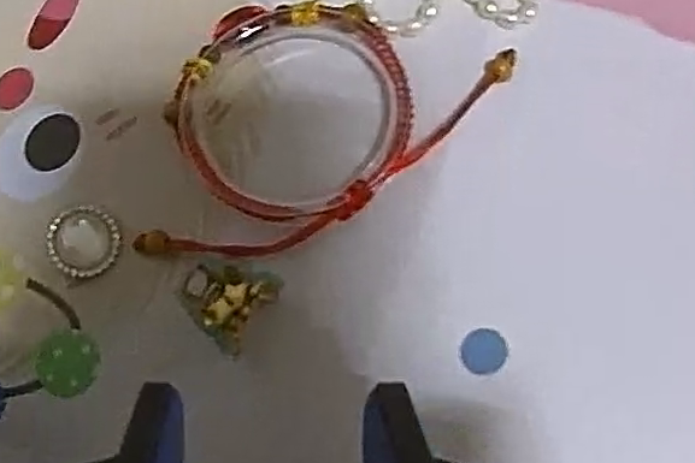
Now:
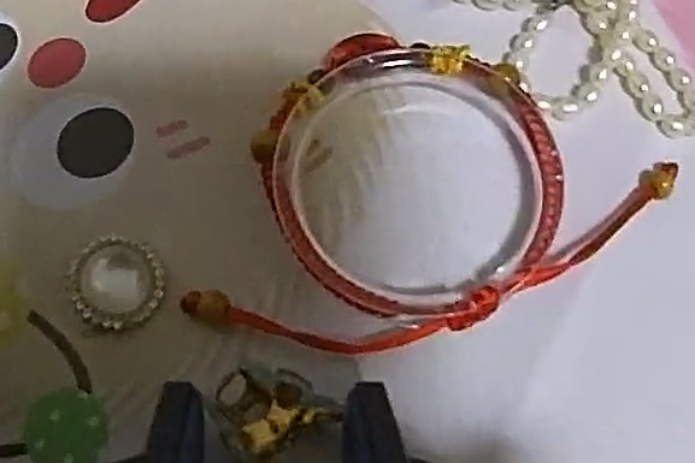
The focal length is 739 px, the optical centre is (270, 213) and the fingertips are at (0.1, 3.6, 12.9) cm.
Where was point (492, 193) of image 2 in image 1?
[358, 108]
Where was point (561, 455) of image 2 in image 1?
[451, 302]
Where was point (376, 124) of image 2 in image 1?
[261, 77]
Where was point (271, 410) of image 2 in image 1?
[226, 290]
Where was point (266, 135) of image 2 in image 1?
[173, 104]
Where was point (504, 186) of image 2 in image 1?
[368, 101]
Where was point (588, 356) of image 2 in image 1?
[458, 220]
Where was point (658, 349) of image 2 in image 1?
[520, 203]
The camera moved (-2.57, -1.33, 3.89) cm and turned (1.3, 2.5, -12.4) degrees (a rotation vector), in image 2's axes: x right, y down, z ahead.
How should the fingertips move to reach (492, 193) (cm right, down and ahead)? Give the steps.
Same point in image 1: (358, 108)
Lens distortion: small
Corrected for the turn = (358, 108) rotated by (-1.3, -2.5, 12.4) degrees = (344, 143)
Shift in x = 344 - 492 = -148 px
Pixels from centre = 344 - 270 = 74 px
Depth = (focal length * move right - pixels from centre * move ahead) / shift = (739 * (-2.57) - 74 * 3.89) / (-148) = (-1899.23 - 287.86) / (-148) = -2187.09 / (-148) = 14.8 cm
Right of the camera: about 4.6 cm
Down from the camera: about -0.4 cm
Offset = (right, down, depth) - fingertips = (4.6, -0.4, 14.8) - (0.1, 3.6, 12.9) = (4.5, -4.0, 1.9) cm
Would closing now pinch that exact spot? no
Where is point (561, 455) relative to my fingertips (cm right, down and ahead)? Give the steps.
Same point in image 1: (451, 302)
Lens distortion: too large to triangulate
Depth: about 12.2 cm
Right of the camera: about 5.3 cm
Down from the camera: about 4.4 cm
Offset = (right, down, depth) - fingertips = (5.3, 4.4, 12.2) - (0.1, 3.6, 12.9) = (5.2, 0.8, -0.7) cm
Would closing now pinch that exact spot? no
